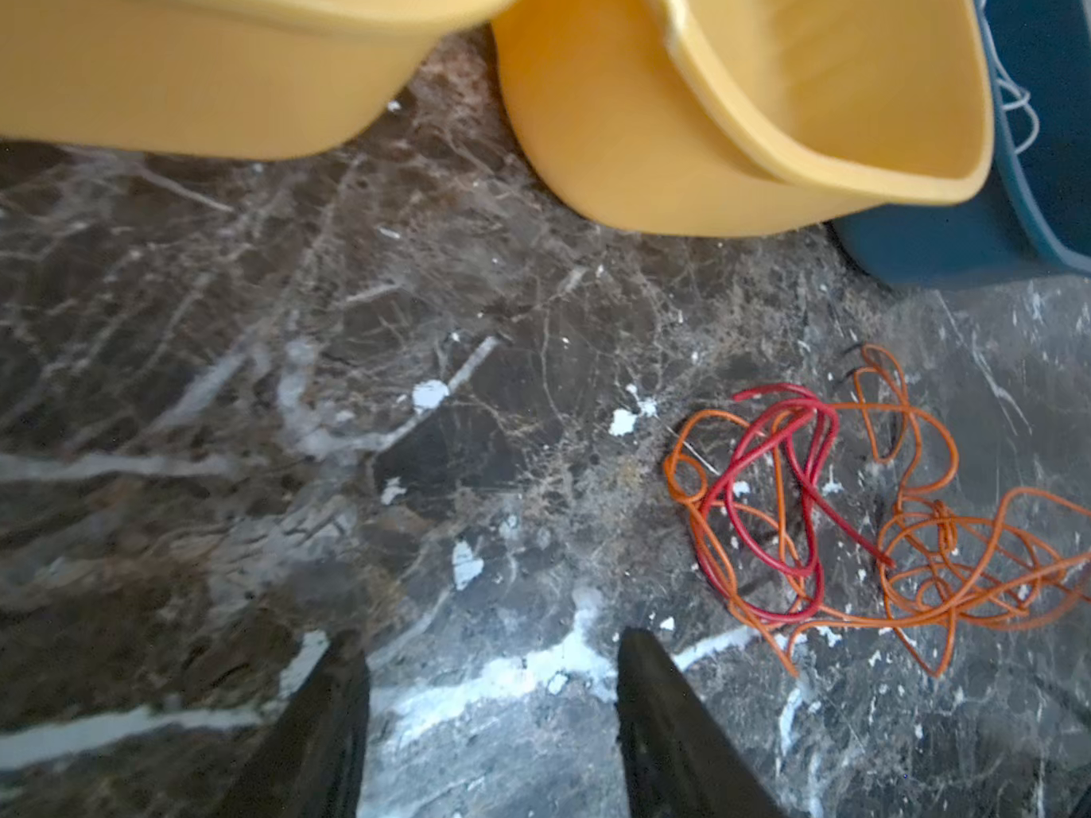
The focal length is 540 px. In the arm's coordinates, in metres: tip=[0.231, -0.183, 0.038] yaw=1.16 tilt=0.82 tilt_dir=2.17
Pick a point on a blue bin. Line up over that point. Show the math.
Blue bin: pixel (1041, 245)
Going straight down, the gripper lands at: (414, 625)
Gap right in the picture ~ 0.199 m
Gap up in the picture ~ 0.102 m
Picture right, in the arm's axes = (cos(yaw), sin(yaw)) = (cos(1.16), sin(1.16)) = (0.399, 0.917)
Picture up, in the arm's axes = (-sin(yaw), cos(yaw)) = (-0.917, 0.399)
Move = gap right * picture right + gap up * picture up = 0.199 * (0.399, 0.917) + 0.102 * (-0.917, 0.399) = (-0.014, 0.223) m
Goal = tip + move = (0.231, -0.183) + (-0.014, 0.223) = (0.217, 0.040) m
Length of the move = sqrt((-0.014)**2 + 0.223**2) = 0.223 m
Already lined up (within 0.02 m)? 0.223 >= 0.02, so no
